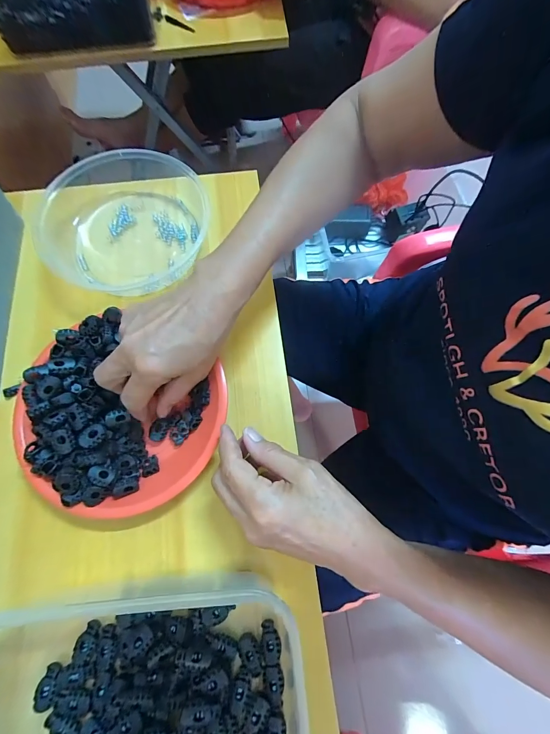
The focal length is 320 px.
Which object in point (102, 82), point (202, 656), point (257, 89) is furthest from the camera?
point (102, 82)

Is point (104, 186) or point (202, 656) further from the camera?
point (104, 186)

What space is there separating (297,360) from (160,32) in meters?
0.632

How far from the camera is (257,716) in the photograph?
24.7 centimetres

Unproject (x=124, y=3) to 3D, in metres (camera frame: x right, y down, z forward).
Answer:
(-0.235, -0.567, 0.499)

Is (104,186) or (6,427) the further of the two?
(104,186)

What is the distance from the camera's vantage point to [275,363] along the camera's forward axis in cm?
37.4

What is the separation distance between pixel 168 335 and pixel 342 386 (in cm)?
24.6

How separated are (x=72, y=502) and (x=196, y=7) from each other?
0.818 metres

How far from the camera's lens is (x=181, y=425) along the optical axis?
0.318 meters

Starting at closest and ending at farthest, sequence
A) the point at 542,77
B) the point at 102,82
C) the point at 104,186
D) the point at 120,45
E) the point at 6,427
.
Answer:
1. the point at 542,77
2. the point at 6,427
3. the point at 104,186
4. the point at 120,45
5. the point at 102,82

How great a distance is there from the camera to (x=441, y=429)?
37.2 centimetres

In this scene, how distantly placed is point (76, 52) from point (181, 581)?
818mm

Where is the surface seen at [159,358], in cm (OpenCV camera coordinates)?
(-9.0, -0.7, 25.0)

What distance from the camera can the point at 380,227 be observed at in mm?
767

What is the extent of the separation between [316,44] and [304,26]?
47 mm

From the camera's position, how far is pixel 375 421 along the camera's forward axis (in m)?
0.402

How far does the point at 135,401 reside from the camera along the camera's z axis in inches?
10.66

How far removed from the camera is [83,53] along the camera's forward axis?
552 mm

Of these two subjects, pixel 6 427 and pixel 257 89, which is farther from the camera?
pixel 257 89

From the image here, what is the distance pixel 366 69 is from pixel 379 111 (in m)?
0.478

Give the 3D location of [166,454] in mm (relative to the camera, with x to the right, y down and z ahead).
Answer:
(-107, 86, 316)

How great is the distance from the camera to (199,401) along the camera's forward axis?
1.036 feet
